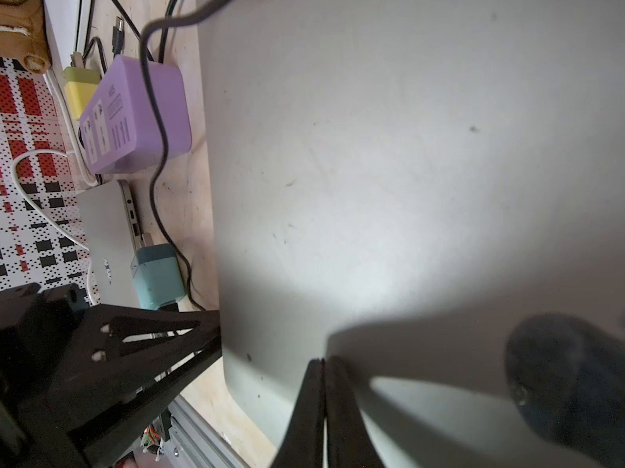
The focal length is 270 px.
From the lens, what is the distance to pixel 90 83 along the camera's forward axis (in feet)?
0.927

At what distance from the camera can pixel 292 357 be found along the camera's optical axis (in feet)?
0.381

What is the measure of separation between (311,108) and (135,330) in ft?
0.567

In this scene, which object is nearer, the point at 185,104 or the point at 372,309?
the point at 372,309

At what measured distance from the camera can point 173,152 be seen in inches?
7.02

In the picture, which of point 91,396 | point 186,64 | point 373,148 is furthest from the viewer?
point 186,64

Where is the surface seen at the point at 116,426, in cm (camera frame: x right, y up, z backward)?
(-10.0, -9.2, -14.1)

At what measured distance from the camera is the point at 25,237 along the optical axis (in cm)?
55.1

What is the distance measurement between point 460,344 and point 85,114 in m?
0.312

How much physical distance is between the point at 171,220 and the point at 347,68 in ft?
0.669

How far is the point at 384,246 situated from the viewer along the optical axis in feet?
0.245

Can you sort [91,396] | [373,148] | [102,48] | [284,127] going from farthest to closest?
1. [102,48]
2. [91,396]
3. [284,127]
4. [373,148]

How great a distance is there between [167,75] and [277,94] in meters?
0.112

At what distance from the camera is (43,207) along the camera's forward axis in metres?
0.570

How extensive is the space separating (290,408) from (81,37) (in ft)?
1.280

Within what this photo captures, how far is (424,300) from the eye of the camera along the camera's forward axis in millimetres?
70

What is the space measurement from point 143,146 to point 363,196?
14.8cm

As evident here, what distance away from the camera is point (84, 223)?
1.556 ft

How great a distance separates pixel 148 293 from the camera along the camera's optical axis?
0.697ft

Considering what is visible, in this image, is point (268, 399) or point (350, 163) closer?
point (350, 163)

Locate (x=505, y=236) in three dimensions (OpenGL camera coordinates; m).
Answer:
(0.042, 0.000, -0.055)

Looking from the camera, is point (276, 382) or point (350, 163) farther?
point (276, 382)

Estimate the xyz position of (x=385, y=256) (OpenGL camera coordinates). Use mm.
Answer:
(21, -6, -75)
